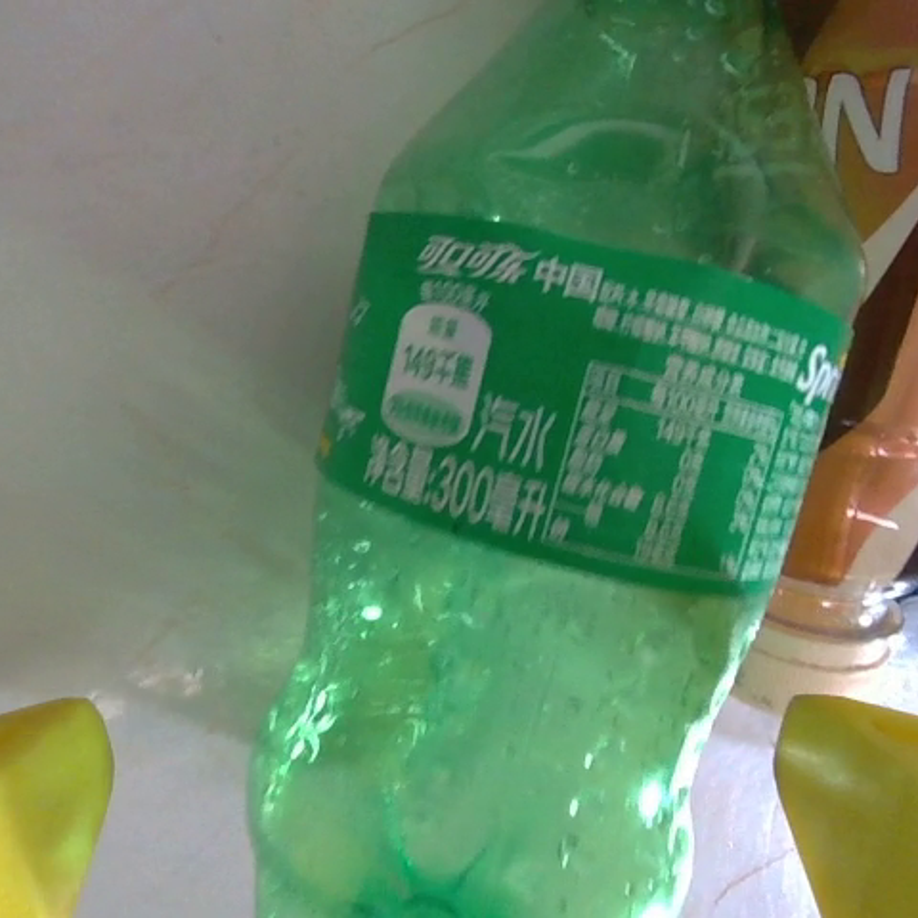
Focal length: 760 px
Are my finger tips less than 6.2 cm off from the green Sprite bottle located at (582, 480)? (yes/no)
yes
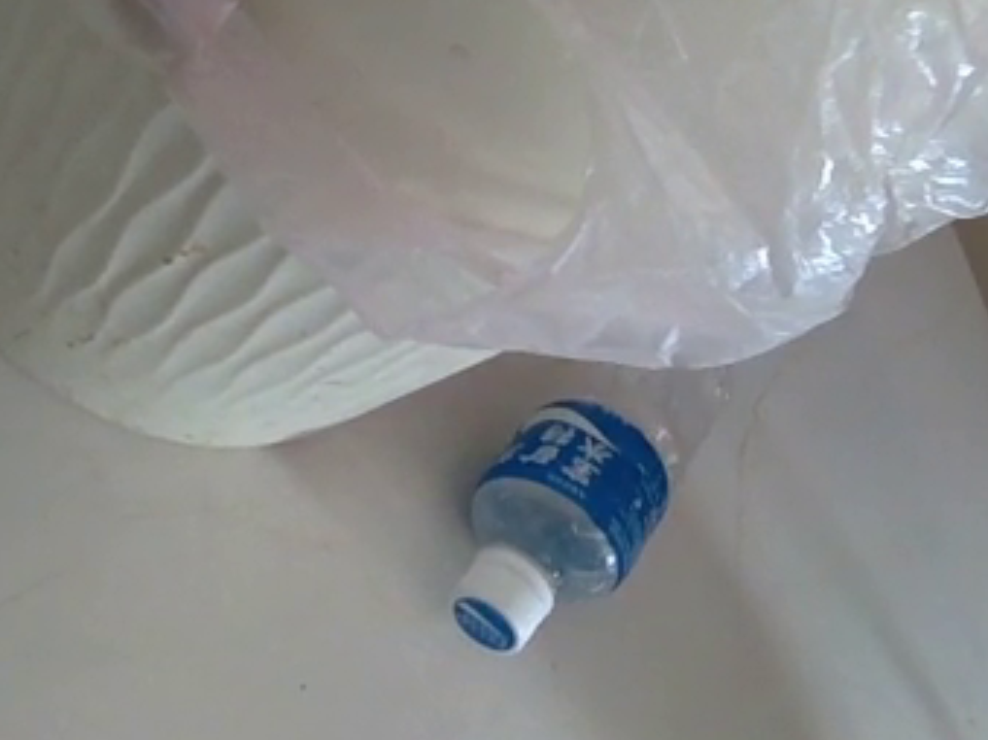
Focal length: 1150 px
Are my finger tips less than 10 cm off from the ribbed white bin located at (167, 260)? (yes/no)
no
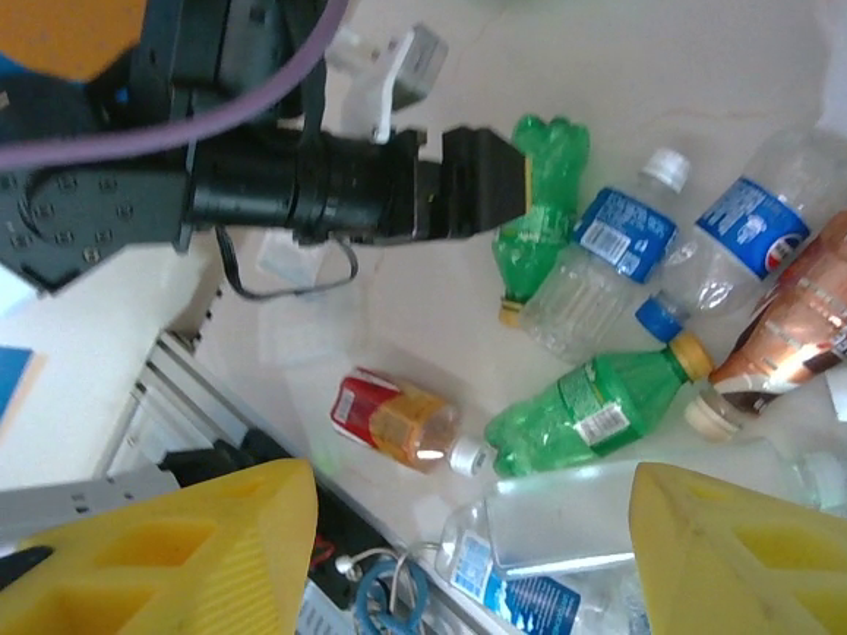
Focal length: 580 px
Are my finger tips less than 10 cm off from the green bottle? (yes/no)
no
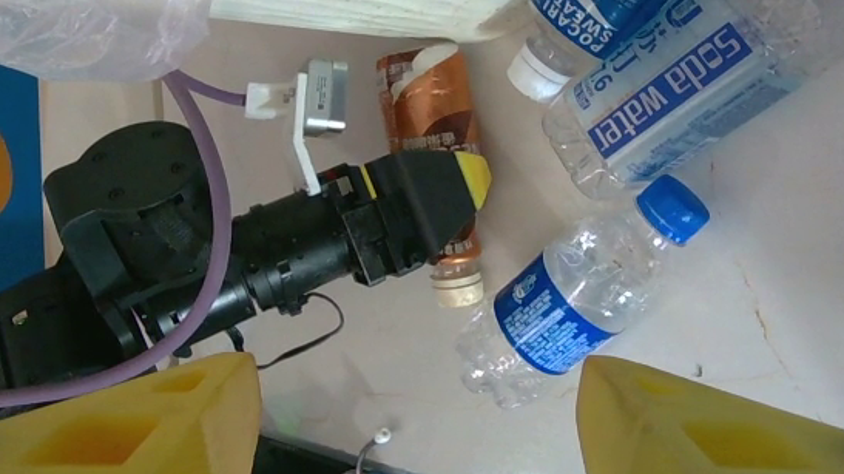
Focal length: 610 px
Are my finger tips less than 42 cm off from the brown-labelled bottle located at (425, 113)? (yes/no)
yes
